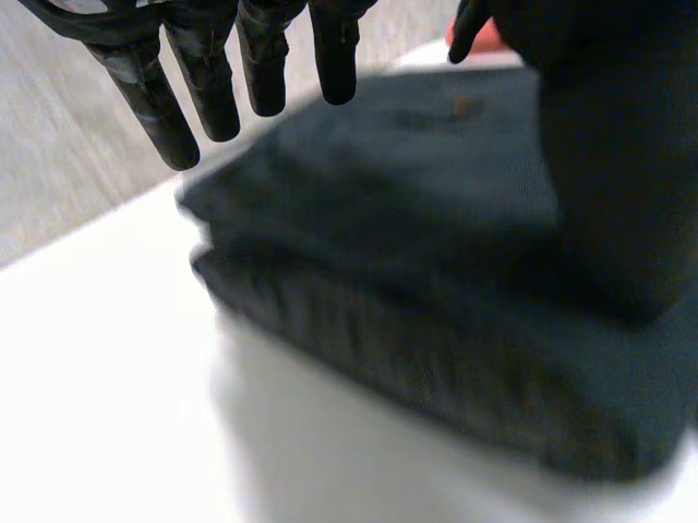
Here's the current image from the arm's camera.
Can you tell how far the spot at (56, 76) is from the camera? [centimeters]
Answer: 49.1 centimeters
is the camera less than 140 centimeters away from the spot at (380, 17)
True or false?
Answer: true
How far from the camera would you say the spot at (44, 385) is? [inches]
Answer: 9.3 inches
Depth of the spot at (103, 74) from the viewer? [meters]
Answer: 0.518 meters
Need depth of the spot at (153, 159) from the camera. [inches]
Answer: 22.6 inches
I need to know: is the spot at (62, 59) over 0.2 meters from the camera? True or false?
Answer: true
